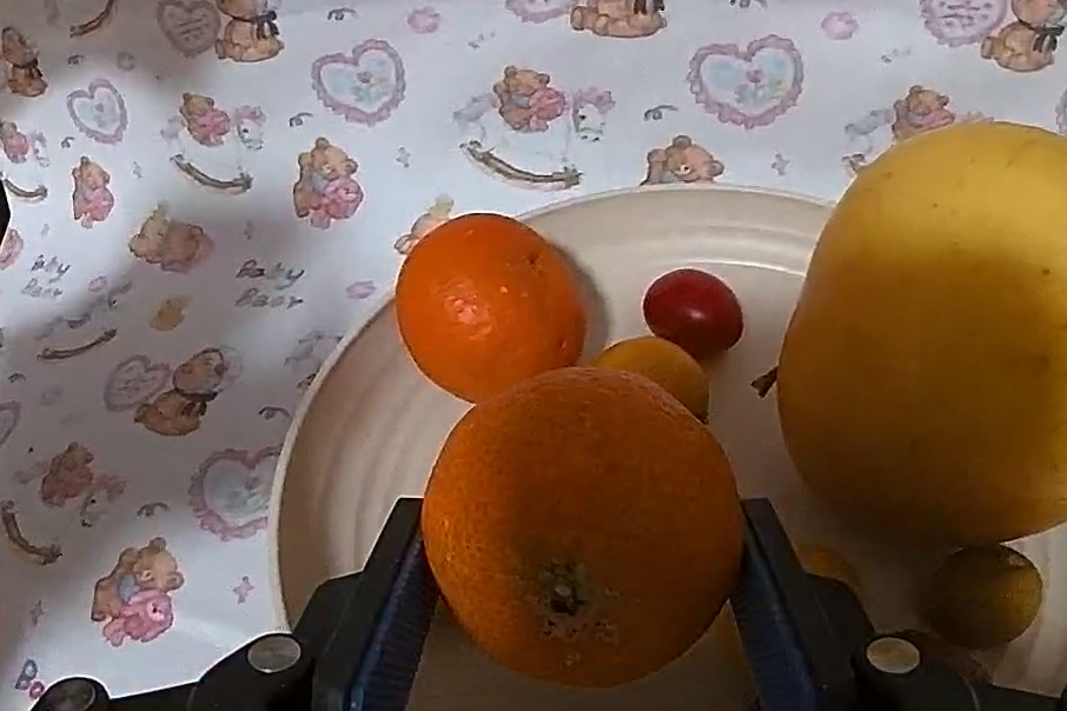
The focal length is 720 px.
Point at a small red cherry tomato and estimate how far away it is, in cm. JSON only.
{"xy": [691, 310], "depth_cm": 19.1}
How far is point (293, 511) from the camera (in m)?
0.148
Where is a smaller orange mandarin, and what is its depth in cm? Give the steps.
Pixel: (491, 305)
Opposite edges: (401, 335), (572, 268)
Apparent span = sqrt((572 - 401)^2 + (335 - 268)^2) = 184 px
Actual span: about 4.6 cm
Distance from the camera = focal length * actual span / apparent span = 720 * 4.6 / 184 = 18.0 cm
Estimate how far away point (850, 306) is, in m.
0.119
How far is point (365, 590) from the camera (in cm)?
8.6
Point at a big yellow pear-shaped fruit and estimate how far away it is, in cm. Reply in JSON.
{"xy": [972, 333], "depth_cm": 10.3}
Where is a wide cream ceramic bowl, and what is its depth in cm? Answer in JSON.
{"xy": [348, 430], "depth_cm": 17.1}
